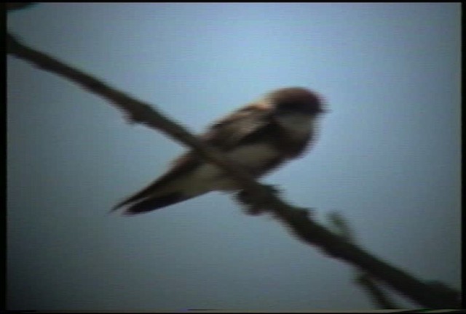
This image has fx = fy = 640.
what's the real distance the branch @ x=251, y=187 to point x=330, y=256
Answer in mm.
54 millimeters.
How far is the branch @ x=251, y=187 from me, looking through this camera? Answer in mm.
321 millimeters.
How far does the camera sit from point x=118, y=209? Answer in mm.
328 millimeters.
